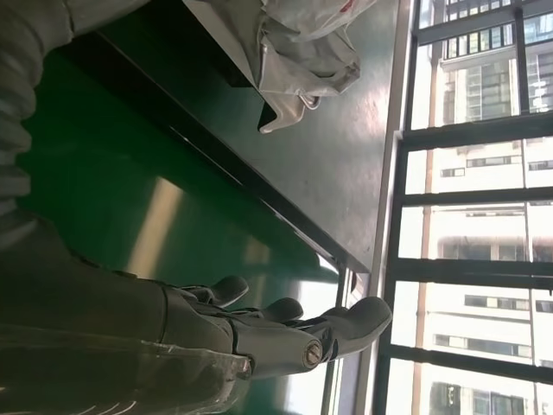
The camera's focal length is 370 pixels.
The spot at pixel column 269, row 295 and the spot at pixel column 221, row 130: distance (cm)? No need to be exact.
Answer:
26 centimetres
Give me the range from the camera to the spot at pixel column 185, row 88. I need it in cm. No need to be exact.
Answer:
32 centimetres
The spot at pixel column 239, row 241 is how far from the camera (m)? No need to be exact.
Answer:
0.47 metres
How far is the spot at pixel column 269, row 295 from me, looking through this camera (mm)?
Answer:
523 millimetres
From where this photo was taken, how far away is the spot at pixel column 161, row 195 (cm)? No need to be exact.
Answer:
37 centimetres
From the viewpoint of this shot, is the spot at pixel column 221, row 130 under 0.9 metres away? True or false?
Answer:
true
